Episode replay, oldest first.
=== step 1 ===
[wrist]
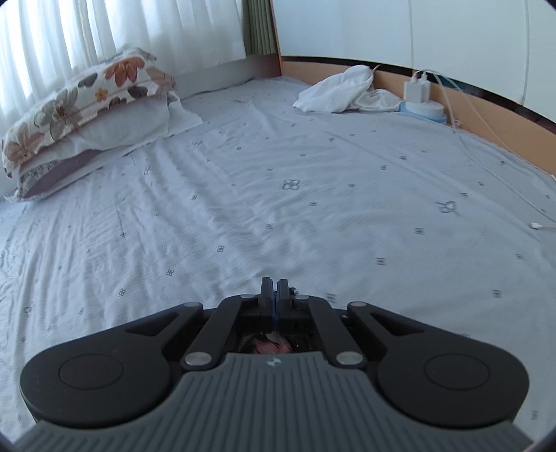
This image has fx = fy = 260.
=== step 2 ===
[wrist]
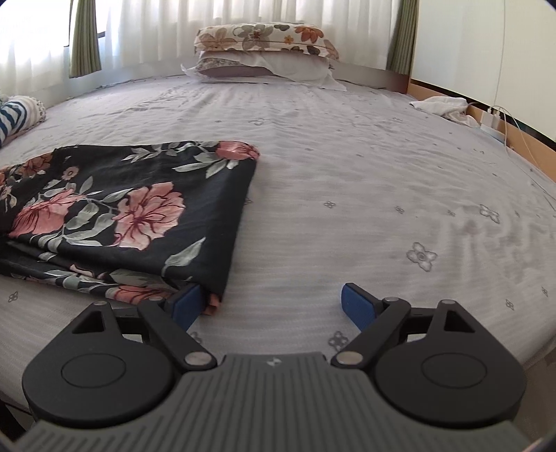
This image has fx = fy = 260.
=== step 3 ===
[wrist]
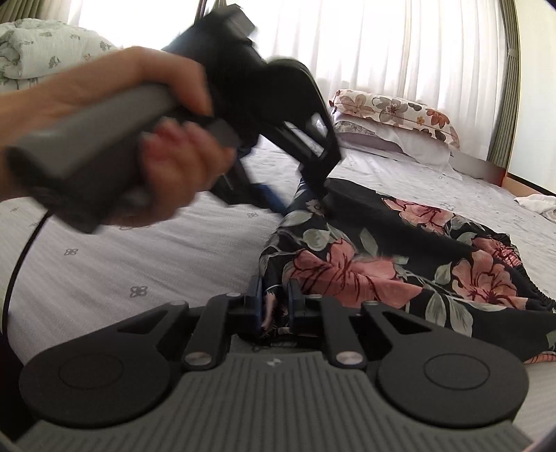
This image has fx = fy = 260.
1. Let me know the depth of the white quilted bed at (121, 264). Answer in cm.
17.1 cm.
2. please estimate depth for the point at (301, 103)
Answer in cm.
15.8 cm.
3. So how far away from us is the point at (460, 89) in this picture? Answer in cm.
129.9 cm.
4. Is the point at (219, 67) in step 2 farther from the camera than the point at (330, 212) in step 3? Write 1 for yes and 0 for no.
1
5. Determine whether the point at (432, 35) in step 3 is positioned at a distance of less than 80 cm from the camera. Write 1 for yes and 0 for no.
0
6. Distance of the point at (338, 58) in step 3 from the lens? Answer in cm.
145.1 cm.
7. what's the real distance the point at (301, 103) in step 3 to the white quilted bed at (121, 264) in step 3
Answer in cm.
17.3 cm.
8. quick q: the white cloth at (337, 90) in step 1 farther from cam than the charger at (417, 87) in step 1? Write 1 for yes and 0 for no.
1
